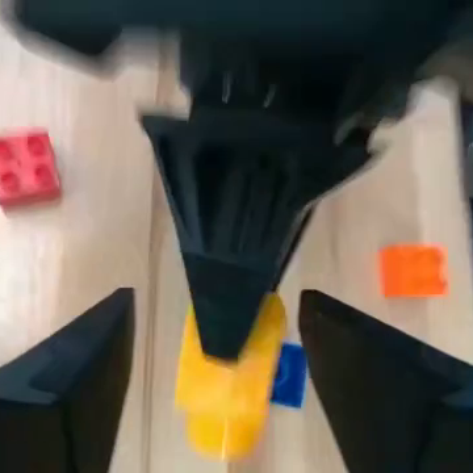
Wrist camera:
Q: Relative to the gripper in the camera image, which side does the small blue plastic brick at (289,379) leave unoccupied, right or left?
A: left
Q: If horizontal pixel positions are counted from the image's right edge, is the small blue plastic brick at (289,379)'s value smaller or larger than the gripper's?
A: smaller
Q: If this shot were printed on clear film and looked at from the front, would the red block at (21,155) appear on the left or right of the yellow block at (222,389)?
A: left
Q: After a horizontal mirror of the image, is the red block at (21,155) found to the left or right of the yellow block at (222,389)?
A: right
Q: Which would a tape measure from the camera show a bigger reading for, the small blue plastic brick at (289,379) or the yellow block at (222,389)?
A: the small blue plastic brick
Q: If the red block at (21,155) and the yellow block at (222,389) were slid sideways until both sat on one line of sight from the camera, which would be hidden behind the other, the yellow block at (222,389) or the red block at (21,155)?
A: the red block
